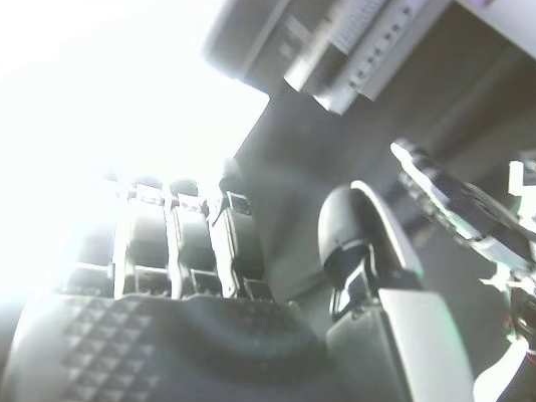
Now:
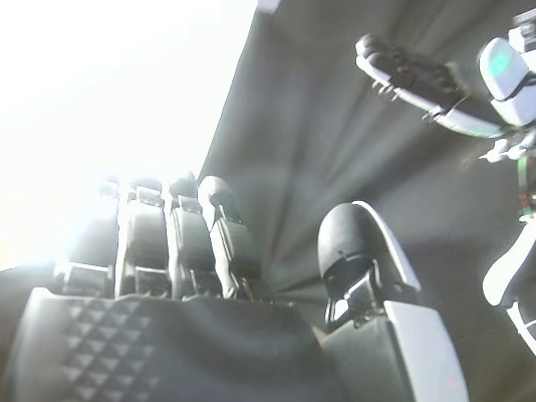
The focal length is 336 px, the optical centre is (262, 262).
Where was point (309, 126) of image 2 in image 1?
[302, 201]
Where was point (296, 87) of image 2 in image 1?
[295, 164]
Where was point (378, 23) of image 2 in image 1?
[382, 122]
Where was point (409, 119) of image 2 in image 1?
[398, 211]
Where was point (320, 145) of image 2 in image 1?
[310, 220]
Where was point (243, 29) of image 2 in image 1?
[258, 105]
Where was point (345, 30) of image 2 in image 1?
[350, 122]
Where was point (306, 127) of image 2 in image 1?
[299, 201]
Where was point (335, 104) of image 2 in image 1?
[330, 185]
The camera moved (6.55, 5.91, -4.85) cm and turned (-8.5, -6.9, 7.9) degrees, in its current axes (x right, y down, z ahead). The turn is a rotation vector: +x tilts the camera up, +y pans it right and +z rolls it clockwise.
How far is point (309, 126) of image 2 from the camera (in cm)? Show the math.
Match in image 1: (302, 201)
Lens distortion: small
Without the rotation = (302, 201) rotated by (8.5, 6.9, -7.9) degrees = (333, 138)
Disparity in x = 333 − 309 = 24 px
Pixels from centre = 333 − 262 = 71 px
Depth = (focal length × move right − pixels from centre × move ahead) / disparity = (336 × 6.55 − 71 × (-4.85)) / 24 = (2200.8 − (-344.35)) / 24 = 2545.15 / 24 = 106.0 cm
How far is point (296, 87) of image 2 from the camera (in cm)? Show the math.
Match in image 1: (295, 164)
Lens distortion: small
Without the rotation = (295, 164) rotated by (8.5, 6.9, -7.9) degrees = (321, 98)
Disparity in x = 321 − 296 = 25 px
Pixels from centre = 321 − 262 = 59 px
Depth = (focal length × move right − pixels from centre × move ahead) / disparity = (336 × 6.55 − 59 × (-4.85)) / 25 = (2200.8 − (-286.15)) / 25 = 2486.95 / 25 = 99.5 cm
